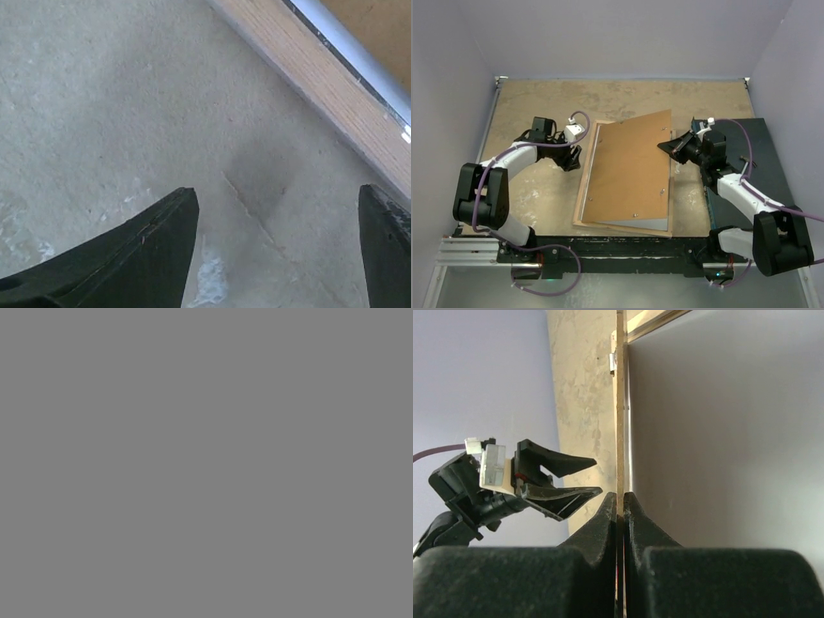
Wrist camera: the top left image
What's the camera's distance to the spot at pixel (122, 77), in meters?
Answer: 0.179 m.
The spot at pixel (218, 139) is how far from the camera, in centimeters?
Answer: Roughly 18.2 cm from the viewpoint.
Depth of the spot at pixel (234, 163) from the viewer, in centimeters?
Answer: Somewhere near 18.4 cm.
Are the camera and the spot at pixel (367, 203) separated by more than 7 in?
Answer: No.
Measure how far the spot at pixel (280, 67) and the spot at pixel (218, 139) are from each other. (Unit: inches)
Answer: My estimate is 1.5 in.
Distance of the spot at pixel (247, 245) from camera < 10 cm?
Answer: No.
